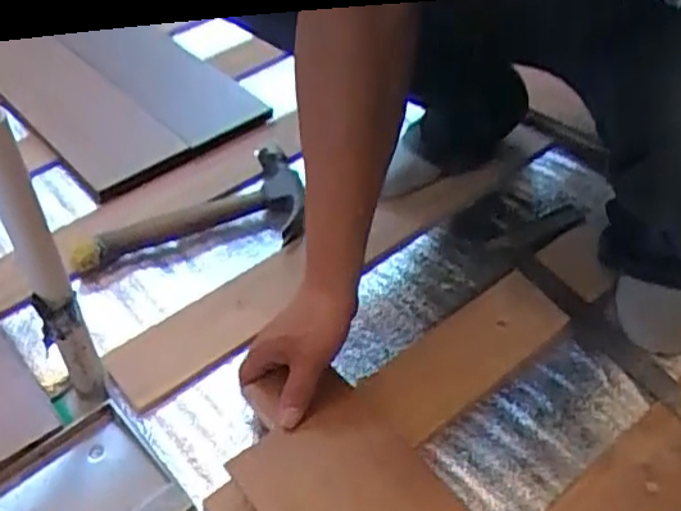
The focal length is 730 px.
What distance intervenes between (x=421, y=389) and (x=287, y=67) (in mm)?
380

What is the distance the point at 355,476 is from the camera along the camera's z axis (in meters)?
0.580

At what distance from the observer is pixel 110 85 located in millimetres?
992

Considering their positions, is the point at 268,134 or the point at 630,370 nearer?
the point at 630,370

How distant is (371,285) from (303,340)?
0.178 metres

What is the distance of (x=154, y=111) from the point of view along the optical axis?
96.6 cm

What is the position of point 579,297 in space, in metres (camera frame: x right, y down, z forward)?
(0.242, 0.042, 0.755)

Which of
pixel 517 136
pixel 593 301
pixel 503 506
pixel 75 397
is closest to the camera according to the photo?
pixel 503 506

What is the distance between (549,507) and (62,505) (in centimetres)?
40.6

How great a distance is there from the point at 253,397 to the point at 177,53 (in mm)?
563

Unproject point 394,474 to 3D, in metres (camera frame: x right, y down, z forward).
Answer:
(0.043, 0.174, 0.586)

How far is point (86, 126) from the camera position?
998mm

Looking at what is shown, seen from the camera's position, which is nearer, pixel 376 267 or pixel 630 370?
pixel 630 370

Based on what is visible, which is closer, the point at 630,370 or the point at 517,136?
the point at 630,370

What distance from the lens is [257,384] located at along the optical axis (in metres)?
0.649

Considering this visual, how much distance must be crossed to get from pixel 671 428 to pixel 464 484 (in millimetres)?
188

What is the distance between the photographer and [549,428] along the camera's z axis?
0.654 metres

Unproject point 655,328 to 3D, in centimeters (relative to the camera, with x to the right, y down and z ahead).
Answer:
(31.1, 7.1, 73.7)

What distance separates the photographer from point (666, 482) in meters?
0.628

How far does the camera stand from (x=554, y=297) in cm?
75.6

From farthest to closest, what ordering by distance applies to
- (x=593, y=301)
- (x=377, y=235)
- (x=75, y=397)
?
(x=377, y=235) → (x=593, y=301) → (x=75, y=397)

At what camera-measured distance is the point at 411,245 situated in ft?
2.625

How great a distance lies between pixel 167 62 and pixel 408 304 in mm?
513
